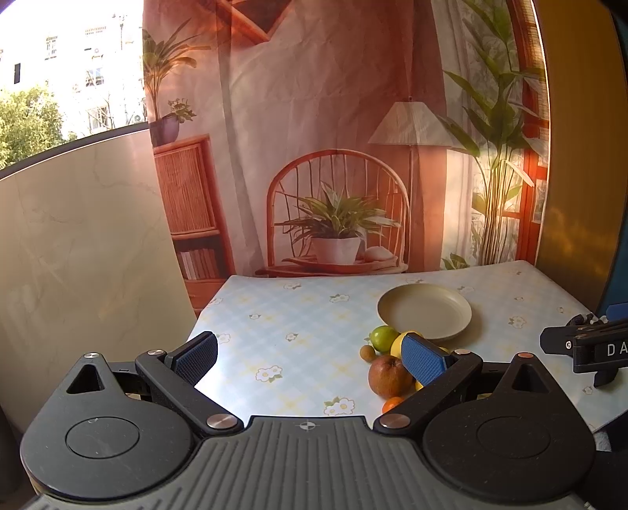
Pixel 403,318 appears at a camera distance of 559 mm.
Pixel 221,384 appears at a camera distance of 451 mm.
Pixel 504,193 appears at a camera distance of 726 mm.
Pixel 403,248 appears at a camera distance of 834 mm.
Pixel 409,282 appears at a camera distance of 693 mm.
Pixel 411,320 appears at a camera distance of 550 mm.
